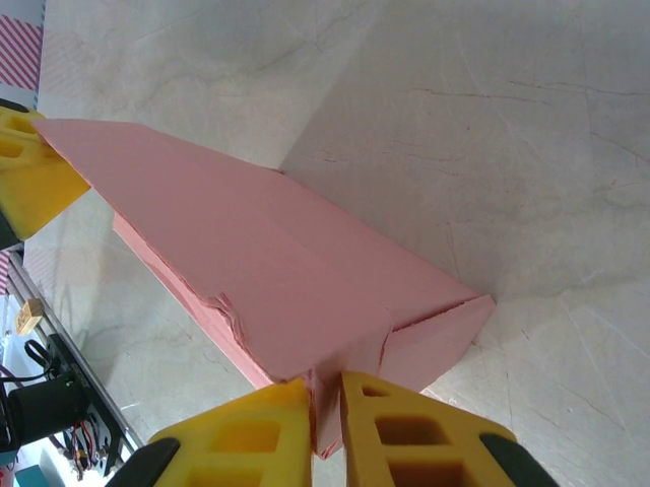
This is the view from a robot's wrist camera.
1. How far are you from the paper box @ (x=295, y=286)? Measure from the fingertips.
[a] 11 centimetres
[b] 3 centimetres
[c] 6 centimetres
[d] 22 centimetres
b
